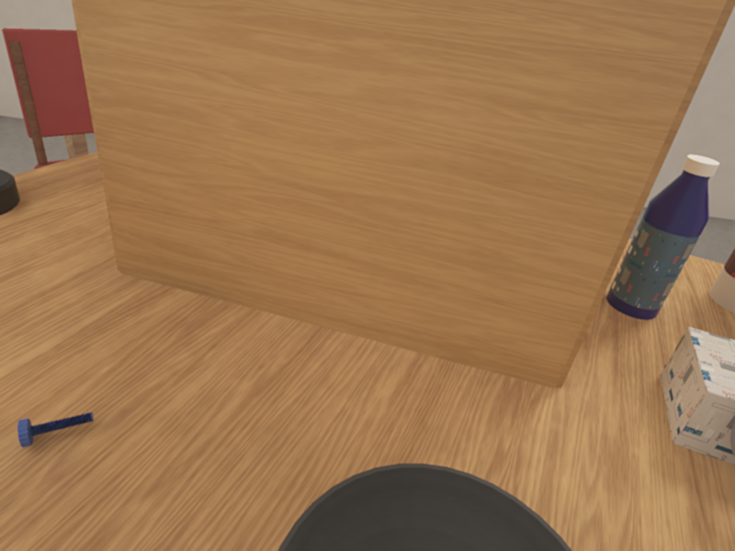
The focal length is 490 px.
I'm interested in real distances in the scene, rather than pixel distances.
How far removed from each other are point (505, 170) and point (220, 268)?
0.293 m

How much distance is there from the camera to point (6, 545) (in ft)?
0.964

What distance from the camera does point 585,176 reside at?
1.206 ft

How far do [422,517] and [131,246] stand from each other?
39.4 centimetres

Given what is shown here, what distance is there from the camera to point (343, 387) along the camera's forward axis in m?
0.437

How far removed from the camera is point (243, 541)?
31.2cm

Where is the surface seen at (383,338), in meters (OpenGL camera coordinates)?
(0.016, -0.063, -0.491)

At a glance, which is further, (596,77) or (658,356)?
(658,356)

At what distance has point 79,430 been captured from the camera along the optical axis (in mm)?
367

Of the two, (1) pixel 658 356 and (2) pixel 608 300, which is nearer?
(1) pixel 658 356

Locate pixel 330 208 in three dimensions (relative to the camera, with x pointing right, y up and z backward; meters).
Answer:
(-0.033, 0.060, -0.435)

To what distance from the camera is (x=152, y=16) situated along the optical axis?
0.393 m

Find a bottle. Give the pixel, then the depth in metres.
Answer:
[663,241], 0.541 metres

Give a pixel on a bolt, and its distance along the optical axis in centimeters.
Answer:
(48,427), 35.2 centimeters

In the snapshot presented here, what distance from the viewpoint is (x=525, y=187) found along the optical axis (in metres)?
0.383

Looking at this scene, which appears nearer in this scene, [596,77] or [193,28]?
[596,77]

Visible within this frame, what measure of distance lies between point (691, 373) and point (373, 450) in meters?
0.288

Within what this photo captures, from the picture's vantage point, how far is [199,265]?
19.95 inches

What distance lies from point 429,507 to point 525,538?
0.059m
